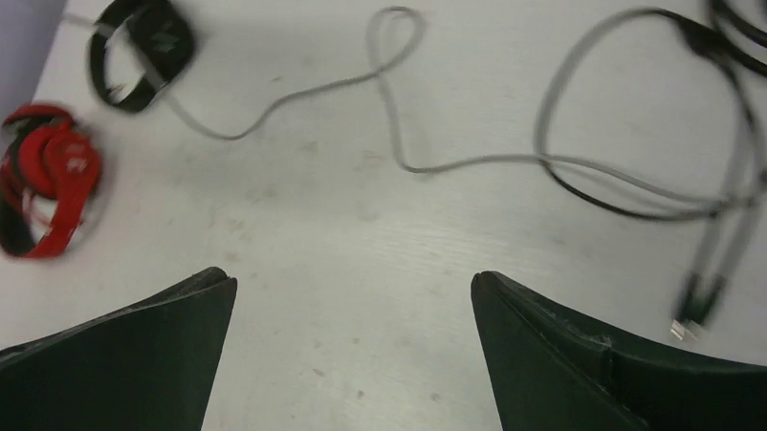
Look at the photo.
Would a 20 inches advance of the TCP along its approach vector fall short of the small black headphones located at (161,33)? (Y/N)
N

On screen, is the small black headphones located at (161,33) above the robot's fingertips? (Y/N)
Y

